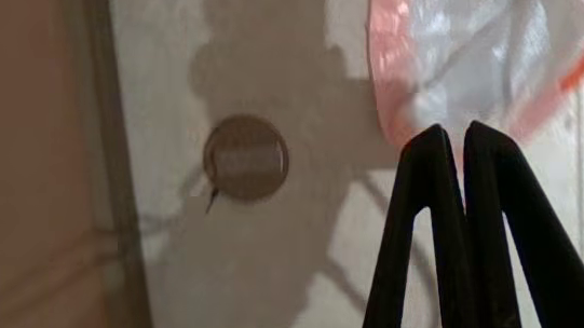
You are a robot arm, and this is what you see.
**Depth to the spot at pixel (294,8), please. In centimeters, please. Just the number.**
49.0

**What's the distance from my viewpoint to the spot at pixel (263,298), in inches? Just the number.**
20.2

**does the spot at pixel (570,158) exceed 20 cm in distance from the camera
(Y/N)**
Y

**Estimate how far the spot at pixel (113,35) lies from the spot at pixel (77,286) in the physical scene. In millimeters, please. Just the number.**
177

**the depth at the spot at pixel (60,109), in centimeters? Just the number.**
45.4

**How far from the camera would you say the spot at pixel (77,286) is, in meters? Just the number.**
0.453

